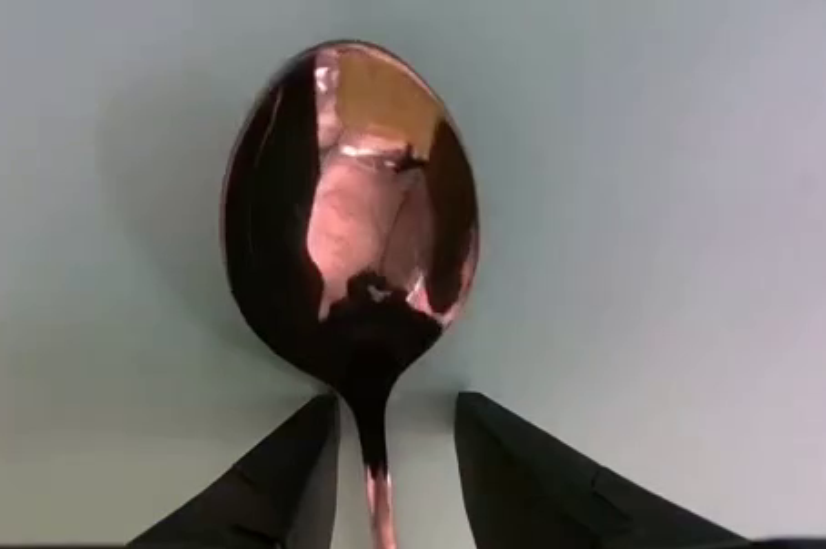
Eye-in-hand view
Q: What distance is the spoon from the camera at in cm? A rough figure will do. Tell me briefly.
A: Looks like 8 cm.
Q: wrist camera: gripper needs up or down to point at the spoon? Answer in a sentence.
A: Move the hand up.
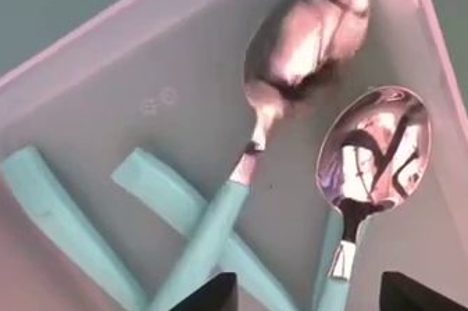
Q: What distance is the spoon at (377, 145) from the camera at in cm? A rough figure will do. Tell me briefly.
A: Looks like 16 cm.
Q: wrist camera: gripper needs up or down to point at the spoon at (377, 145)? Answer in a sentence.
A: Move the hand up.
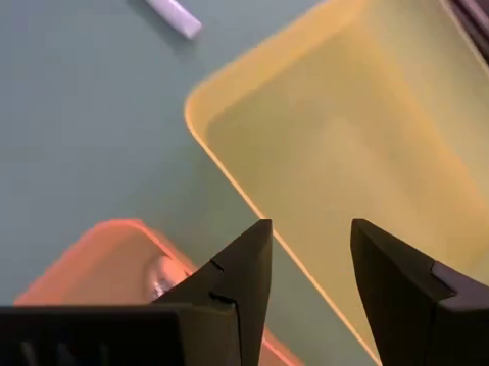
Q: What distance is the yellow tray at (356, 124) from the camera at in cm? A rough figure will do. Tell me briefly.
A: Looks like 27 cm.
